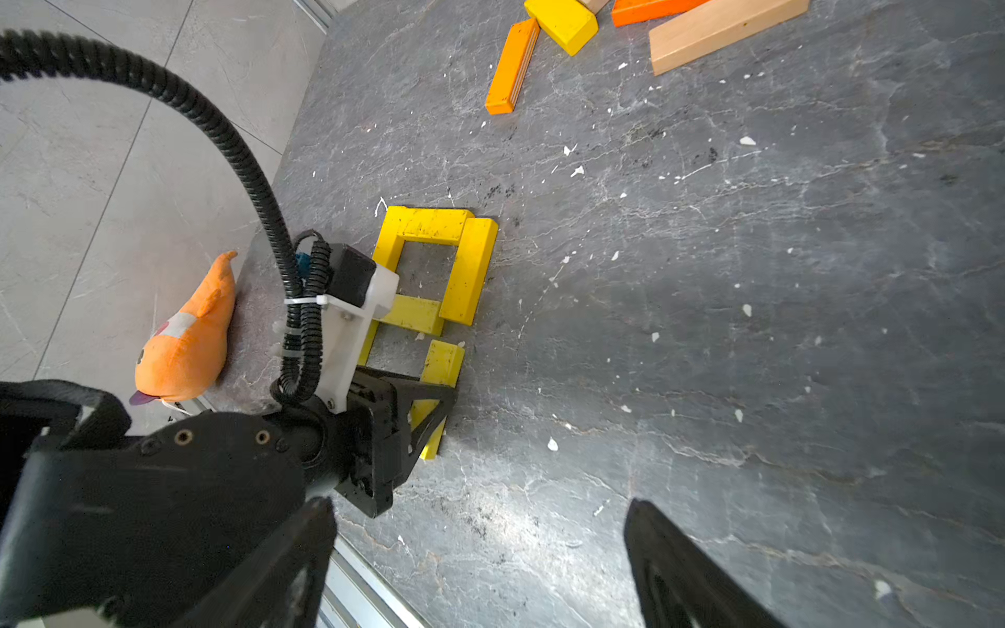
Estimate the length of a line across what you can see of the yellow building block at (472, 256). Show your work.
True size ≈ 9.0 cm
Endpoints: (454, 321), (484, 218)
Size in the image = √((484 - 454)² + (321 - 218)²) = 107 px
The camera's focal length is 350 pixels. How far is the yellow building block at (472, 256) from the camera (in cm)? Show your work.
Depth = focal length · true size / size in the image = 350 · 9.0 / 107 = 29.4 cm
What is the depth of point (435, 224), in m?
0.349
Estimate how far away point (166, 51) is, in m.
0.559
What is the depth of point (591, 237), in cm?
26.9
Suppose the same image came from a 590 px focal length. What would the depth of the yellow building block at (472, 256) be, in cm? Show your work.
Depth = focal length · true size / size in the image = 590 · 9.0 / 107 = 49.6 cm
